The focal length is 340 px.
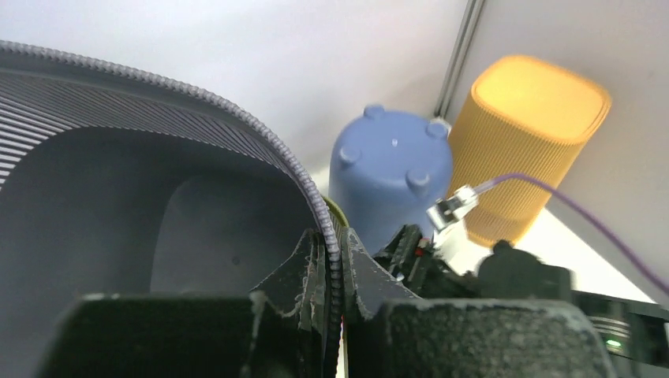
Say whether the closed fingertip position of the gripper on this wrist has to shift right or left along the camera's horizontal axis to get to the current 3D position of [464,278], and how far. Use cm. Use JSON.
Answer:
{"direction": "right", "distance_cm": 12.1}

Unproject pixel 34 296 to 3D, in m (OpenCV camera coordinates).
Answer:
(-0.156, 0.051, 0.177)

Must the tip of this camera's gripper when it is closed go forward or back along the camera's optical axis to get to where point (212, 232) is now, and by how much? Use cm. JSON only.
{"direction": "forward", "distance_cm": 5.8}

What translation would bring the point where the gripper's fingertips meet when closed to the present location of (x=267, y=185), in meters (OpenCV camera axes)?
(-0.038, -0.024, 0.042)

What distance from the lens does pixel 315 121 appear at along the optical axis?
0.800 metres

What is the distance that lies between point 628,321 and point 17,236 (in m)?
0.406

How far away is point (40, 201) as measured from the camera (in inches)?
6.83

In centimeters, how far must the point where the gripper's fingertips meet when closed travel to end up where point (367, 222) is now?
42.6

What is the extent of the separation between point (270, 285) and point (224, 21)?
22.25 inches

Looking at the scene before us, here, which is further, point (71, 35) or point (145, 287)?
point (71, 35)

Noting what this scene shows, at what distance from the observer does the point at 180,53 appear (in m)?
0.535

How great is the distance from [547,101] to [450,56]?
400 mm

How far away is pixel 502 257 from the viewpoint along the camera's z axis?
0.264 metres

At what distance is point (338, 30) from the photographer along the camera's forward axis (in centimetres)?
66.1

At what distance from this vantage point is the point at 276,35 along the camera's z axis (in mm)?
602

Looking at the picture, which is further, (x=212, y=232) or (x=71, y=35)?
(x=71, y=35)

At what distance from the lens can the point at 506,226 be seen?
66.8 centimetres

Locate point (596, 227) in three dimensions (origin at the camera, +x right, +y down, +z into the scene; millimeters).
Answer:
(578, 70, 778)

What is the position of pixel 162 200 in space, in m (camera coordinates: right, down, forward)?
(-0.105, 0.003, 0.204)

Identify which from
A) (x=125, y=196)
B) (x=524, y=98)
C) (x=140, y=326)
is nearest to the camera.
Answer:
(x=140, y=326)

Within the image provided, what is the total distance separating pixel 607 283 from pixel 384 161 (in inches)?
22.27

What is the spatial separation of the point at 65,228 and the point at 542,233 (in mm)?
841

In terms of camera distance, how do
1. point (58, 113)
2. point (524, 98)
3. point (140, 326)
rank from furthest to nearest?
1. point (524, 98)
2. point (58, 113)
3. point (140, 326)

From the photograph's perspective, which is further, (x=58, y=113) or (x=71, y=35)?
(x=71, y=35)

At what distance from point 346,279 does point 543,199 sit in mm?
632

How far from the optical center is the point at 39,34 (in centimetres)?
43.1

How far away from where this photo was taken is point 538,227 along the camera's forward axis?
780mm
